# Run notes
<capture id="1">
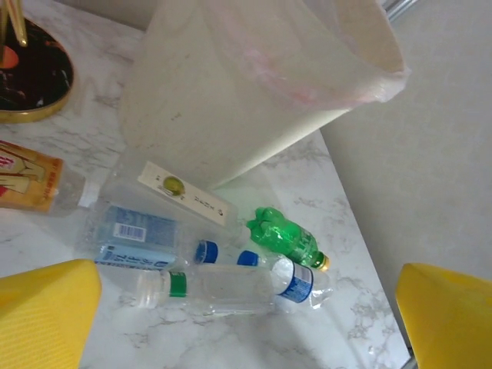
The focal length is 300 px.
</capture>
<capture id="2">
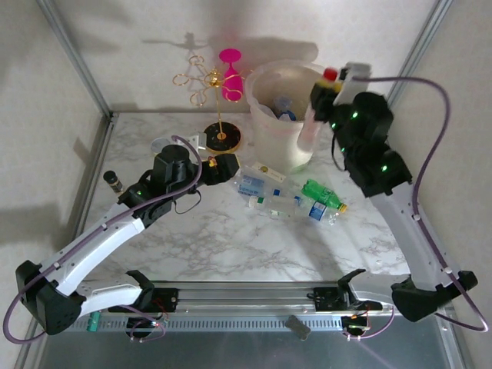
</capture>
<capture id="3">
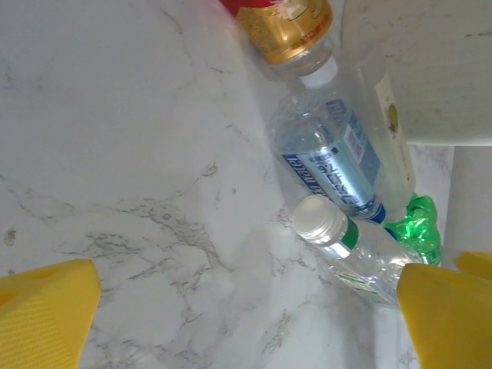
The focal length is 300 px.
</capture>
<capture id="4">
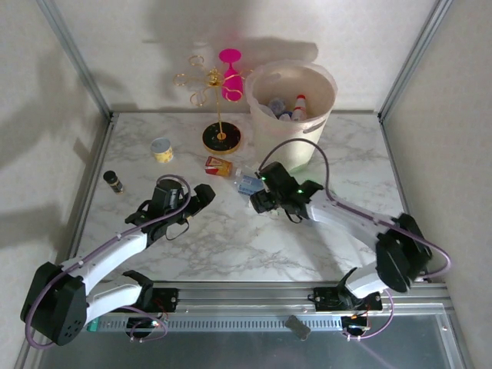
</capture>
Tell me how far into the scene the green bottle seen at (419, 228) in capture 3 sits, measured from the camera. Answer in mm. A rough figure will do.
380
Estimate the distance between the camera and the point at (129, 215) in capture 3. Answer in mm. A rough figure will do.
172
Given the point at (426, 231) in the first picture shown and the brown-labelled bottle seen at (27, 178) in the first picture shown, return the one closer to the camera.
brown-labelled bottle seen at (27, 178) in the first picture shown
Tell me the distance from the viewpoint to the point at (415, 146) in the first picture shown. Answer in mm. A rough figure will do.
673
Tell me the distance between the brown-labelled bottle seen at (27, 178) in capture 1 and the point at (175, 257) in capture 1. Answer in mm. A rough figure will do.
164
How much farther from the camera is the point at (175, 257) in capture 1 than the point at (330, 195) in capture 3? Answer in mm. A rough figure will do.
75
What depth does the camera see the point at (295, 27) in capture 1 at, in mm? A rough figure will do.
219
